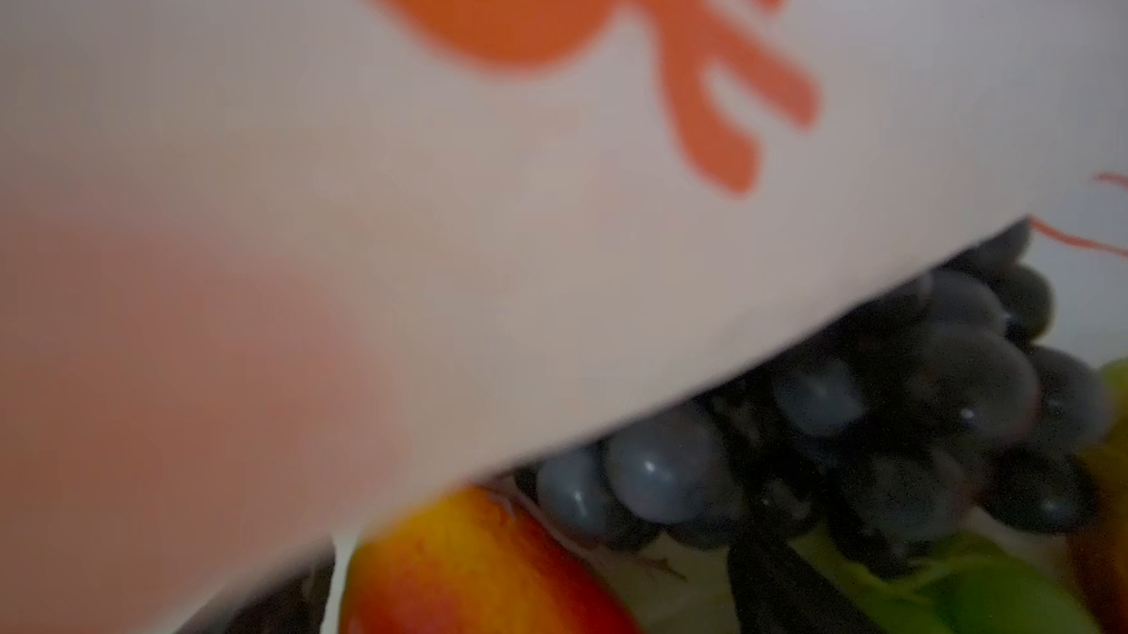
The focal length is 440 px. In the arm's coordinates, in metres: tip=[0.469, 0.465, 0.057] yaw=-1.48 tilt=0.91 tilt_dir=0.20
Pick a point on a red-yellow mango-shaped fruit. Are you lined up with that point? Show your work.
Red-yellow mango-shaped fruit: at (487, 615)
Where the gripper would land if lowered straight down: (534, 549)
Offset right in the image ≈ -0.005 m
Offset up in the image ≈ -0.009 m
Image right, in the arm's axes = (cos(yaw), sin(yaw)) = (cos(-1.48), sin(-1.48)) = (0.091, -0.996)
Image up, in the arm's axes = (-sin(yaw), cos(yaw)) = (0.996, 0.091)
Move = offset right × image right + offset up × image up = -0.005 × (0.091, -0.996) + (-0.009) × (0.996, 0.091) = (-0.009, 0.004) m
New position = tip + move = (0.469, 0.465) + (-0.009, 0.004) = (0.460, 0.469) m
Length of the move = √((-0.009)² + 0.004²) = 0.010 m
Lined up (within 0.02 m)? 0.010 < 0.02, so yes
